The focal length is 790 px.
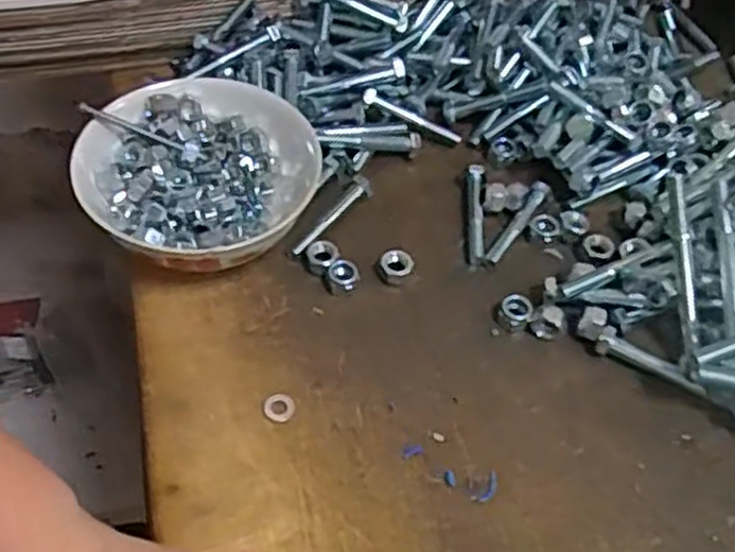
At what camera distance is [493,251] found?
0.47 metres

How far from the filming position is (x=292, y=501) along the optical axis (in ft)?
1.23

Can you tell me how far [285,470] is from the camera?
38.5 centimetres

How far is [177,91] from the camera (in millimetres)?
477

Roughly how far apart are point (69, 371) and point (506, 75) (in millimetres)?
871

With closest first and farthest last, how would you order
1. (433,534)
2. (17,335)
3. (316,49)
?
(433,534), (316,49), (17,335)

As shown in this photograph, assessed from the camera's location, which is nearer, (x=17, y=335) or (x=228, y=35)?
(x=228, y=35)

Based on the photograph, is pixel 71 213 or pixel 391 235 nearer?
pixel 391 235

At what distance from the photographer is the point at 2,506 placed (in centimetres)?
28.5

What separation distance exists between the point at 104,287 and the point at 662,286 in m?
0.78

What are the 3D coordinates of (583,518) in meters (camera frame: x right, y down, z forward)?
(0.104, 0.116, 0.383)

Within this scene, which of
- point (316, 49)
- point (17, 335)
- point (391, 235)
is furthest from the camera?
point (17, 335)

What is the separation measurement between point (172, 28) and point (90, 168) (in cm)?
15.8

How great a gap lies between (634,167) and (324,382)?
26.0 cm

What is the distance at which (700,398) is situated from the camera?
43.2 cm

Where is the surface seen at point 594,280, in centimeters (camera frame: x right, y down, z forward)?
(12.9, 0.3, 45.4)

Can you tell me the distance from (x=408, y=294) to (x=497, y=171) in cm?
12.7

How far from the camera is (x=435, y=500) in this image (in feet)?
1.26

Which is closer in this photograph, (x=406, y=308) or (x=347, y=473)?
(x=347, y=473)

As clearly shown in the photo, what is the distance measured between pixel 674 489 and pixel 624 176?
0.21 meters

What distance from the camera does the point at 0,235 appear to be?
99.0 centimetres

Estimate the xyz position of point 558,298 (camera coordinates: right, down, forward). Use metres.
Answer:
(0.108, 0.013, 0.453)

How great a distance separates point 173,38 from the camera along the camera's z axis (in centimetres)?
54.4
